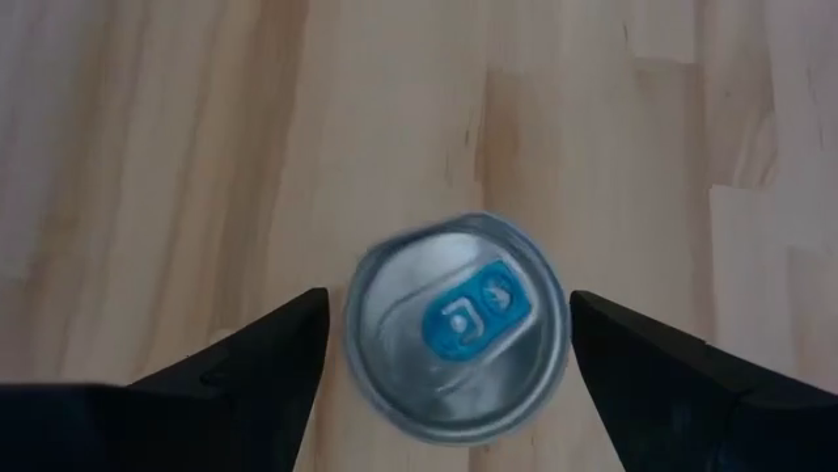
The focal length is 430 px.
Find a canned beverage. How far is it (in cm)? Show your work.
Location: (458, 340)
Edge pixels: (351, 369), (563, 298)
Apparent size = √((563 - 351)² + (369 - 298)²) = 224 px
True size ≈ 5.3 cm
Depth = focal length × true size / apparent size = 430 × 5.3 / 224 = 10.2 cm
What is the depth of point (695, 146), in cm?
26.0
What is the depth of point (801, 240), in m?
0.254
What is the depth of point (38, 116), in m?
0.231
